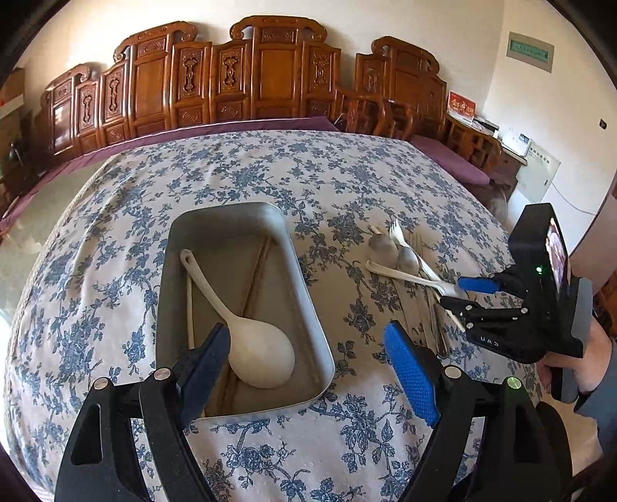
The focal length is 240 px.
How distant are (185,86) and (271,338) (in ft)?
4.437

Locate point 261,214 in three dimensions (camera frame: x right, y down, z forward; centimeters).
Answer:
(-5.3, -5.6, 26.5)

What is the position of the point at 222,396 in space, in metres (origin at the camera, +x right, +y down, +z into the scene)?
(-0.072, 0.112, 0.167)

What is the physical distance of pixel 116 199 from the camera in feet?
1.067

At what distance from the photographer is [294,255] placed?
21.1 centimetres

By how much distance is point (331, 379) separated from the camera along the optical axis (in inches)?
5.56

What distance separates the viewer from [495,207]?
4.384 feet

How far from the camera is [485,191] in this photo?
1.012 metres

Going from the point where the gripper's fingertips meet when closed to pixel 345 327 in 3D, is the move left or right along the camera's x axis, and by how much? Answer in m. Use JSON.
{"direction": "right", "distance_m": 0.037}

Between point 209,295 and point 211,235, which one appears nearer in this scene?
point 209,295

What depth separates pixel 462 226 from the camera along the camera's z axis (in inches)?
15.16

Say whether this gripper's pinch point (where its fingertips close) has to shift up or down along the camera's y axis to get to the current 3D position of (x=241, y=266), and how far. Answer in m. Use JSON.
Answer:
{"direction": "up", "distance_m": 0.030}

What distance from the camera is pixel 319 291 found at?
0.831ft

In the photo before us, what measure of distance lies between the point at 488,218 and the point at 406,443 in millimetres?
519

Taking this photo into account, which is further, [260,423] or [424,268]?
[424,268]

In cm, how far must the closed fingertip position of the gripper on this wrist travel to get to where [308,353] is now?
8.8

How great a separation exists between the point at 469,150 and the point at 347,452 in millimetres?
1600

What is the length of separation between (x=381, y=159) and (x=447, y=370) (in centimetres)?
57.5

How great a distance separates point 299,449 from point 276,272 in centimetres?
18.1

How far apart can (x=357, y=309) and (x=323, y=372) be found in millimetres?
85

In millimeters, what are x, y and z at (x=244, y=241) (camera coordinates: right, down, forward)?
(-78, -26, 283)

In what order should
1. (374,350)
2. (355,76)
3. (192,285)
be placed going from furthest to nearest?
(355,76)
(192,285)
(374,350)

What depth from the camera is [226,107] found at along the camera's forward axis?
1.008 meters

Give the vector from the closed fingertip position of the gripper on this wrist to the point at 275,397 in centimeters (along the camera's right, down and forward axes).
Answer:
(-2.6, 7.7, 4.3)

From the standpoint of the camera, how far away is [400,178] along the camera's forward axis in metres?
0.479

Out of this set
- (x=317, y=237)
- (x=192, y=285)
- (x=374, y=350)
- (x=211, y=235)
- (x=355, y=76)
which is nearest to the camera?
(x=374, y=350)

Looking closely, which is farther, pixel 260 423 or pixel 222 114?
pixel 222 114
